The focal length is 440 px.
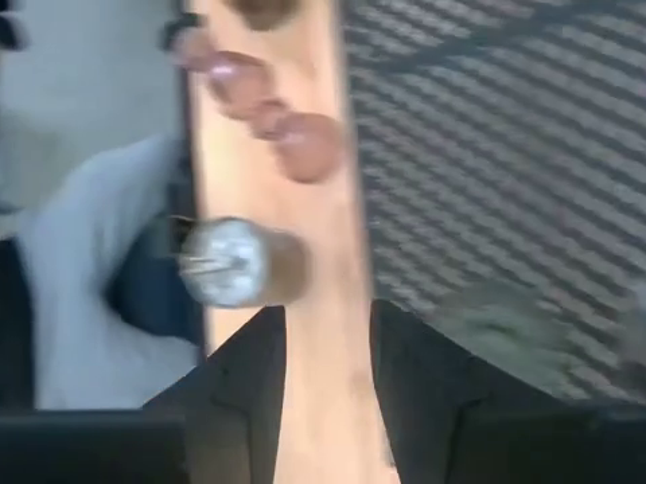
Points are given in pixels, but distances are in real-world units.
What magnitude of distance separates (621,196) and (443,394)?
30.7cm

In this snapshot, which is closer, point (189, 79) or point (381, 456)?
point (381, 456)

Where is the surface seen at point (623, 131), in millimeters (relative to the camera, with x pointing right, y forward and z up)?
(222, 340, 83)

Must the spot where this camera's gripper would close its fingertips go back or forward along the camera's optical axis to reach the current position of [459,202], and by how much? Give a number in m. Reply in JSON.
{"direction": "forward", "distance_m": 0.253}

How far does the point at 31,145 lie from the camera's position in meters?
1.787

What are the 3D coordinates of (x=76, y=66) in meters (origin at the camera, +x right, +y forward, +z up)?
(-1.033, 1.740, 0.736)

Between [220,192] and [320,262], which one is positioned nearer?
[320,262]

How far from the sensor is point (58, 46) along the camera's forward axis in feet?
5.901

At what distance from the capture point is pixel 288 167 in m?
0.427

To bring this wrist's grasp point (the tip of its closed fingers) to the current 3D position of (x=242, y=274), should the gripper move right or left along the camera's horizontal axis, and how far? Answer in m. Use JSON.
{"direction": "left", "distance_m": 0.067}

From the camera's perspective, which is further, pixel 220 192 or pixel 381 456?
pixel 220 192

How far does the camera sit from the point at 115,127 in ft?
5.295

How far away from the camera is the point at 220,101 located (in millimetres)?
469

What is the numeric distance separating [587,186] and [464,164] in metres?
0.088

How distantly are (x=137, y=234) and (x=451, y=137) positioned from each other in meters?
0.699

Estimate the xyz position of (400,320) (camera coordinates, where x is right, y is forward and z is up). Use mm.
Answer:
(16, 93, -16)

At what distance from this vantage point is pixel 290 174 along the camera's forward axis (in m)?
0.435

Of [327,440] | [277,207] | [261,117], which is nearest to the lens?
[261,117]

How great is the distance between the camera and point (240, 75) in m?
0.434

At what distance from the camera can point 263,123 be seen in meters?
0.351

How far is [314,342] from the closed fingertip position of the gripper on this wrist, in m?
0.312

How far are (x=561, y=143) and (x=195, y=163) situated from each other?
355 mm

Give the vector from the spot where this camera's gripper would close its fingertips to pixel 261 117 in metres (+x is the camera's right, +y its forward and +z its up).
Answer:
(-0.052, 0.242, 0.120)

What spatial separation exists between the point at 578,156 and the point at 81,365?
79.0cm

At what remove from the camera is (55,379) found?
0.747 meters

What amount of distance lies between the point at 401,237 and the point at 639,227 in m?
0.163

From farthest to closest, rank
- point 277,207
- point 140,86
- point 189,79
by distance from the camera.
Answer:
point 140,86 → point 189,79 → point 277,207
